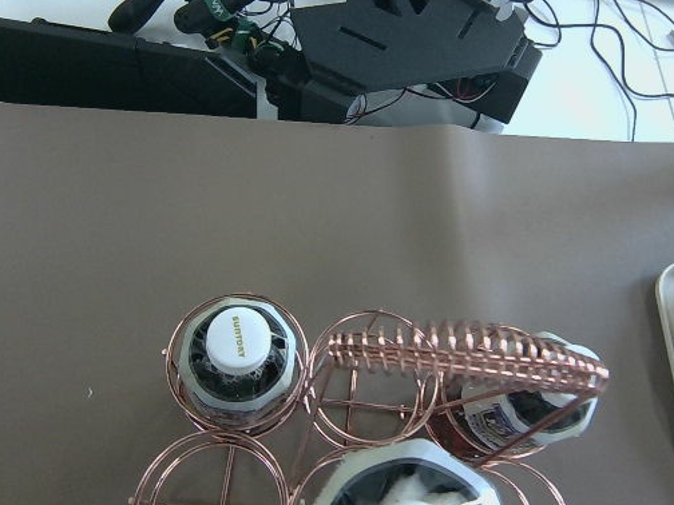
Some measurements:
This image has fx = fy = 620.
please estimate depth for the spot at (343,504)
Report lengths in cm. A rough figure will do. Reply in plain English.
Approximately 20 centimetres.
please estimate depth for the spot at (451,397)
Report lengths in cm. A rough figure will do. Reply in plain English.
Approximately 42 centimetres.
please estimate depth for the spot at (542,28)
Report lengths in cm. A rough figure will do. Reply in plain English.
Approximately 84 centimetres.
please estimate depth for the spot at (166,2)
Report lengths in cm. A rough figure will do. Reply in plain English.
Approximately 75 centimetres.
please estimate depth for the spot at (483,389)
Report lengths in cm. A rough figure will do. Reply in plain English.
Approximately 36 centimetres.
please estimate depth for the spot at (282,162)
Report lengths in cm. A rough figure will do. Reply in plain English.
Approximately 58 centimetres.
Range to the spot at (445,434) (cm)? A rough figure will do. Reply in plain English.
It's 46 centimetres away.
